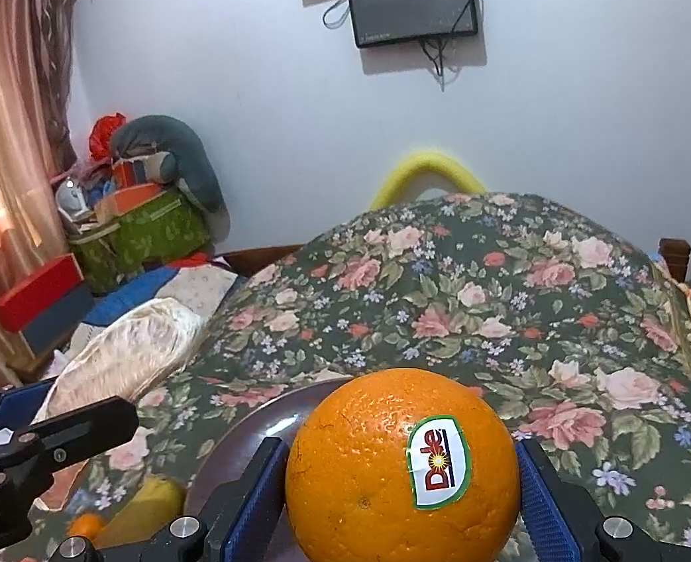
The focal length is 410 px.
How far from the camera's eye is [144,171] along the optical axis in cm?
155.1

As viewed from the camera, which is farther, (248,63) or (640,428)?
(248,63)

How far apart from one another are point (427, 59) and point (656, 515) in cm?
137.7

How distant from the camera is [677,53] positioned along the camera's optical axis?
0.85m

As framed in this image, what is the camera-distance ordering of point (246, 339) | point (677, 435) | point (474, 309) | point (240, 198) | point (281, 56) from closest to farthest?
point (677, 435), point (474, 309), point (246, 339), point (281, 56), point (240, 198)

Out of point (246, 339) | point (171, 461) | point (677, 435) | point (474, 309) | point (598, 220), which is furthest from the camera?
point (598, 220)

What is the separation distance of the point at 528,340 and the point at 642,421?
156 millimetres

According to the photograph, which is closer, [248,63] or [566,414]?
[566,414]

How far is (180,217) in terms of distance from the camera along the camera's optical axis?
5.362ft

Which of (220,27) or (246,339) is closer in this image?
(246,339)

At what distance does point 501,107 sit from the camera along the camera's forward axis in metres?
1.20

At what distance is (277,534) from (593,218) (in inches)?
56.54

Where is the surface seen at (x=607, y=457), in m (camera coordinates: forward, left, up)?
(0.202, -0.164, -0.107)

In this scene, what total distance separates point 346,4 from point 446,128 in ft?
1.90

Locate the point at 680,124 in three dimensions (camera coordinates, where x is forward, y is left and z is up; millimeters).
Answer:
(965, -1079, 594)

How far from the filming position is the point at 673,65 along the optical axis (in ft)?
2.90

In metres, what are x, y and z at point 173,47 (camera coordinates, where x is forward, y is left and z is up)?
(1.465, 0.765, 1.036)

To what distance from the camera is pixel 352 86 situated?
1.34 meters

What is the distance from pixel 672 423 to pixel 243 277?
97.4 centimetres

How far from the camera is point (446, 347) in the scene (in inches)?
15.86

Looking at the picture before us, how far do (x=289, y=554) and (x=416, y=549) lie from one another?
6.29 inches

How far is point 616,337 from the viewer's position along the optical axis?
342 millimetres

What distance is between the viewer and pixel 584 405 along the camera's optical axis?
0.26 meters
